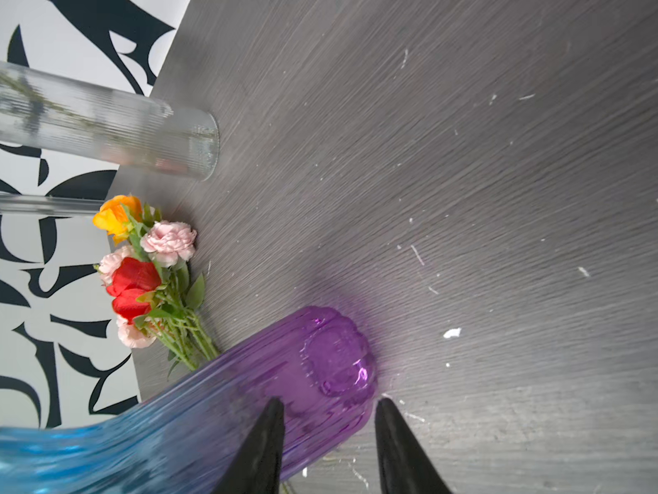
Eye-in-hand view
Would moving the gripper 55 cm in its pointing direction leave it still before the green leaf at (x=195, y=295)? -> no
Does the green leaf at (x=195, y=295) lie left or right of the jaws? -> left
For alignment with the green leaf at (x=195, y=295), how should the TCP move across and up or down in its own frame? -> left by 20.5 cm, then down by 15.5 cm
